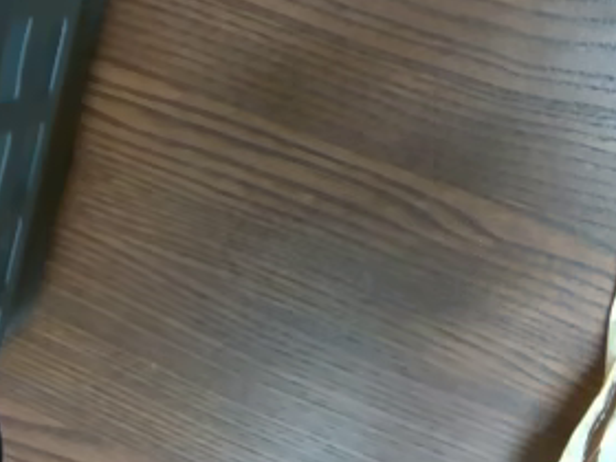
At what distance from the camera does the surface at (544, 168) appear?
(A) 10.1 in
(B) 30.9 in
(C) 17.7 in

A

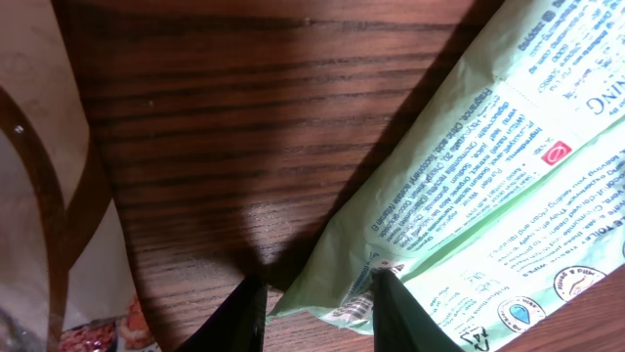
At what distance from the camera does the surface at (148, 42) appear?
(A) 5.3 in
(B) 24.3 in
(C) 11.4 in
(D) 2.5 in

D

